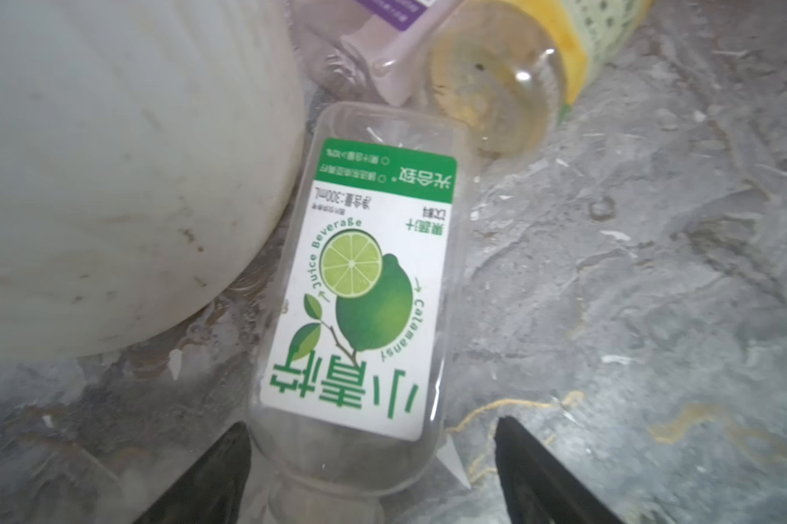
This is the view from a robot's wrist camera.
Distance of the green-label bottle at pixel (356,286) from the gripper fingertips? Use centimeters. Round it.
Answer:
Roughly 5 cm.
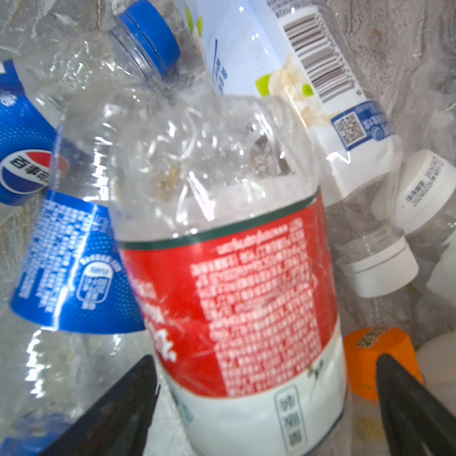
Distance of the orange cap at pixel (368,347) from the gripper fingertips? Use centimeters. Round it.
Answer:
Roughly 5 cm.
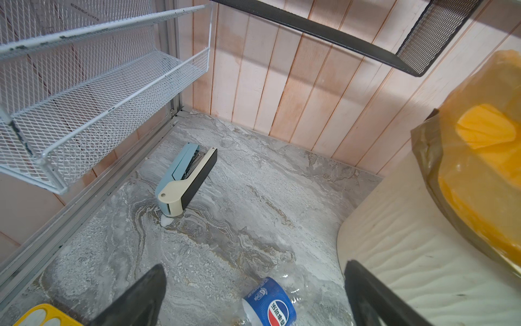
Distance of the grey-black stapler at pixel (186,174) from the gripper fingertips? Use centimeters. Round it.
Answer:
Roughly 27 cm.
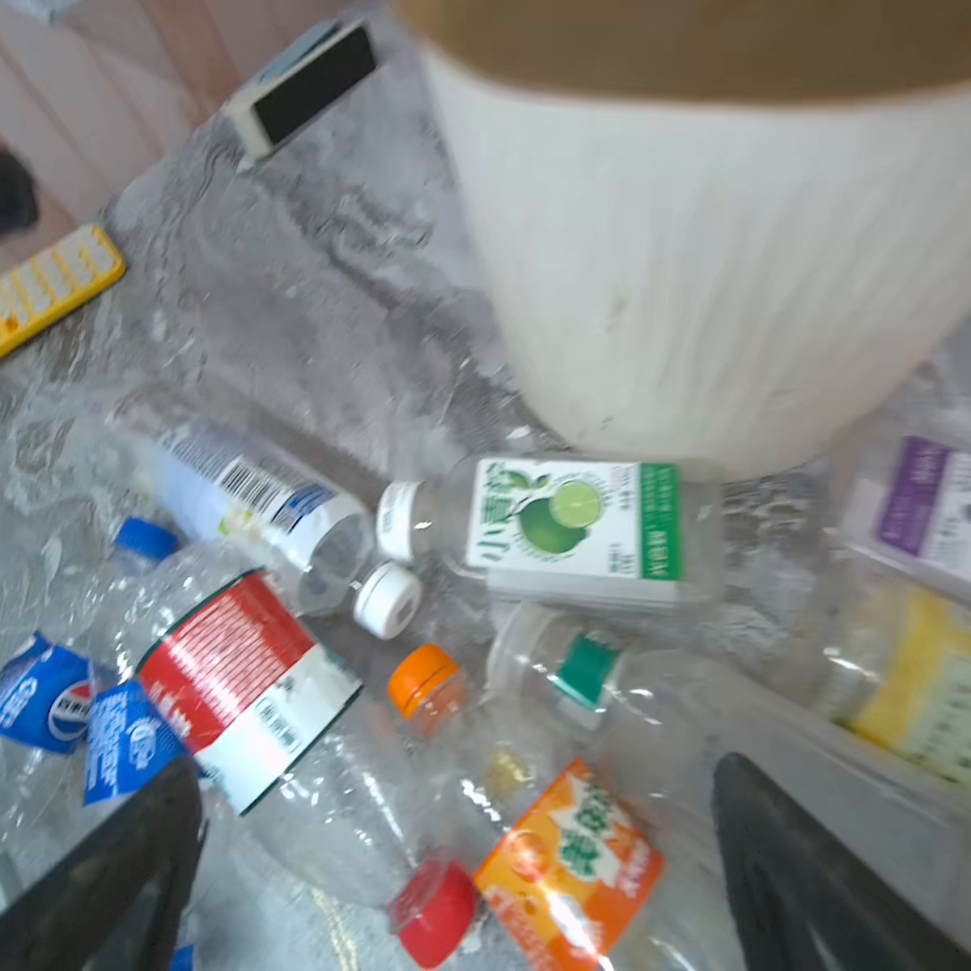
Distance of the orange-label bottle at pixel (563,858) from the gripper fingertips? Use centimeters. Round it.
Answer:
Roughly 11 cm.
